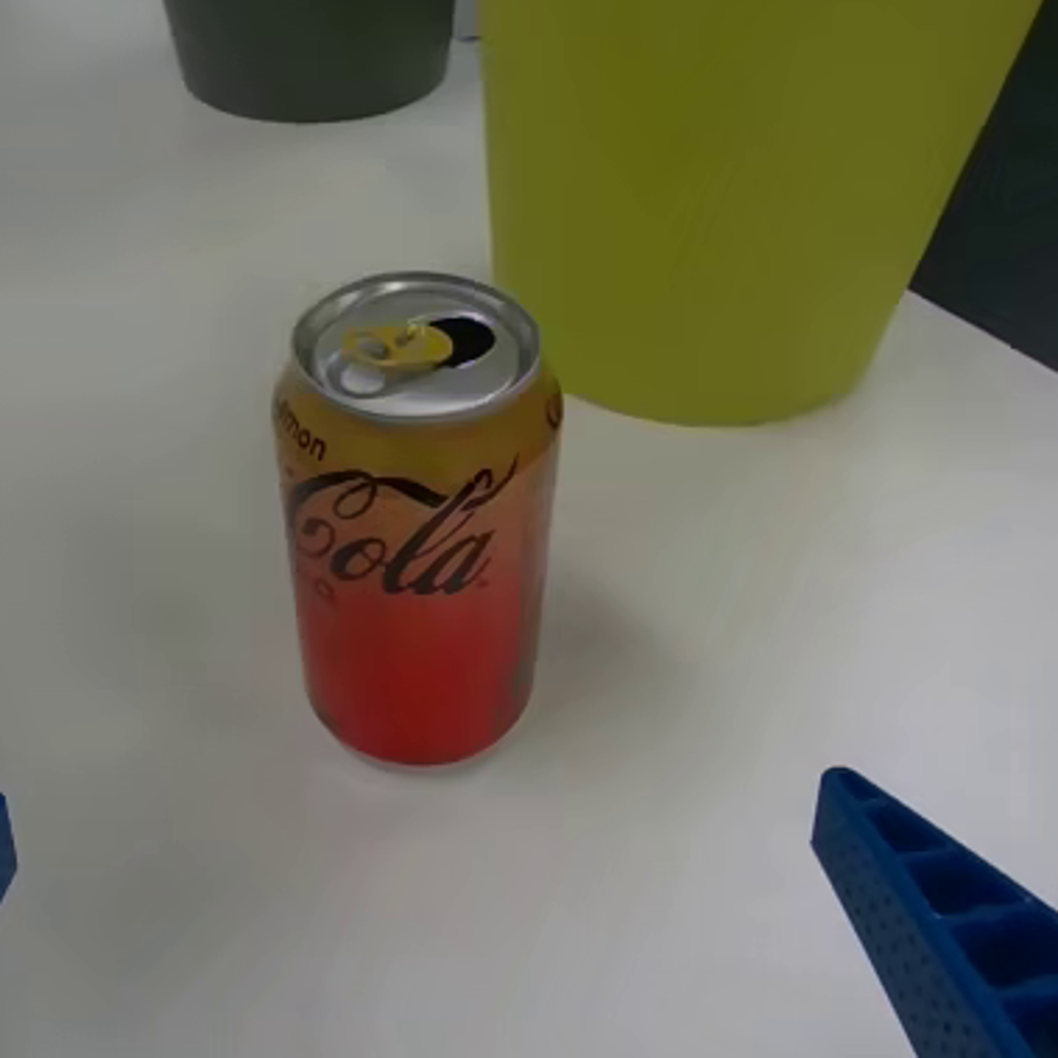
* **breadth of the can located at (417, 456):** 6.3 centimeters.
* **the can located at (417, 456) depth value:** 22.5 centimeters.
